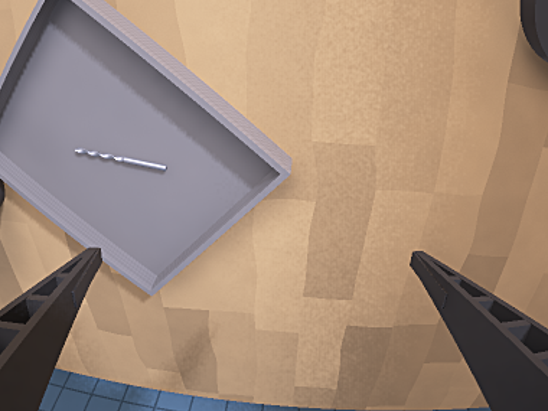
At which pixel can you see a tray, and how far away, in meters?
(124, 116), 0.250 meters

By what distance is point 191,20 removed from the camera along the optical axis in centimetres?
21.9

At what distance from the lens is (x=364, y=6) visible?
207 mm

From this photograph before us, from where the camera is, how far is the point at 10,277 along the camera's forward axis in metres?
0.353

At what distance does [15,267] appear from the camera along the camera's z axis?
344 mm

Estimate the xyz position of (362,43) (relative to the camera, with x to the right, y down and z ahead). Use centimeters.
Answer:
(5.0, -8.8, 21.9)

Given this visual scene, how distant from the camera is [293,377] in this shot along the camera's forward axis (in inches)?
15.03

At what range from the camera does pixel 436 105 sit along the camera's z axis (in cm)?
23.3

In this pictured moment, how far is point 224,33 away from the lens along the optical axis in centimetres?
22.2

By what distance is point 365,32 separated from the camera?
8.46 inches
